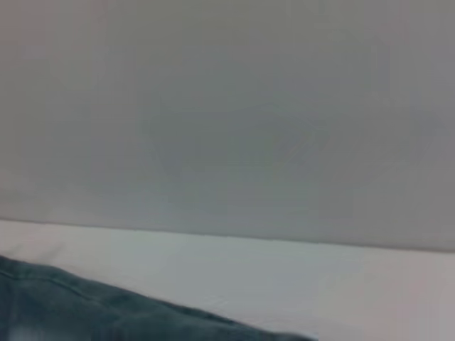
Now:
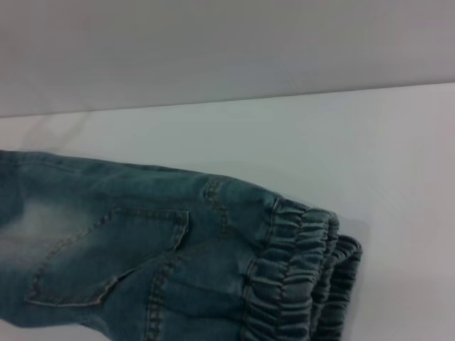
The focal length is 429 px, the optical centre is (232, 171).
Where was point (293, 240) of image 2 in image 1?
out of view
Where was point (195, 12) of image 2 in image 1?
[298, 127]
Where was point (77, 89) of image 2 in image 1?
[119, 198]
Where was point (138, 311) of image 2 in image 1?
out of view
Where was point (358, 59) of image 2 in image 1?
out of view
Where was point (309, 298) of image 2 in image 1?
out of view
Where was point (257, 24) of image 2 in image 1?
[376, 153]
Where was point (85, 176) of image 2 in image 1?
[103, 309]
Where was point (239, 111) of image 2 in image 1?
[322, 259]
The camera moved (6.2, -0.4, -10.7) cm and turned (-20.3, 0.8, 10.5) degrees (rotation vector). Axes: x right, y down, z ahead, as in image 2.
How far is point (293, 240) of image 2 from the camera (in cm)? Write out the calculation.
Match in image 1: out of view, so can't triangulate
Estimated depth ≈ 28.1 cm
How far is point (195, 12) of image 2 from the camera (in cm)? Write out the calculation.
Match in image 1: (298, 127)
Lens distortion: small
Without the rotation = (298, 127) rotated by (20.3, -0.8, -10.5) degrees = (274, -51)
Parallax in x = 274 - 195 = 79 px
Pixels from centre = 274 - 232 = 42 px
Depth = (focal length * move right - pixels from centre * move ahead) / parallax = (429 * 6.2 - 42 * (-10.7)) / 79 = (2659.8 - (-449.4)) / 79 = 3109.2 / 79 = 39.4 cm
